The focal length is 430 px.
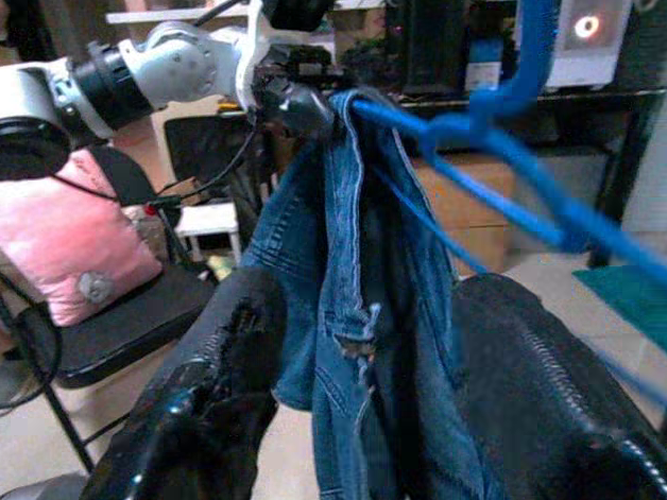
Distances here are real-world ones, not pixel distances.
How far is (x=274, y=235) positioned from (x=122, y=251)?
771mm

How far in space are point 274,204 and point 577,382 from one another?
0.911 ft

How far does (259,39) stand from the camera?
29.2cm

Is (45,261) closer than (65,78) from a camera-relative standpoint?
No

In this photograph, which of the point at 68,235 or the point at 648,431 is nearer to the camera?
the point at 648,431

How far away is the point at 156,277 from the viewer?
1.053 meters

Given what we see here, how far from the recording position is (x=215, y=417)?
6.1 centimetres

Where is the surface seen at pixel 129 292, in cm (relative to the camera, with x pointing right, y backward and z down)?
(-48.1, -100.4, 9.9)

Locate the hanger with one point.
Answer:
[503, 154]

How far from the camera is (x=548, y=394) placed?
64mm

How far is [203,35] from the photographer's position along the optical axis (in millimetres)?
323

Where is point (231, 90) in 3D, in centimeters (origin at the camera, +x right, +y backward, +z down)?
(-8.4, -34.7, -13.1)

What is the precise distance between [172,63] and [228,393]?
322 millimetres

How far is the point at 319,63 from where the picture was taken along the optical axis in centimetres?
29.7

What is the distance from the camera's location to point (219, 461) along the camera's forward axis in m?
0.061

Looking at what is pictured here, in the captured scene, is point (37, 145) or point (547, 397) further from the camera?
point (37, 145)

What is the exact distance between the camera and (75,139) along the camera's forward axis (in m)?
0.332

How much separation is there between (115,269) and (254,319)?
100.7 cm
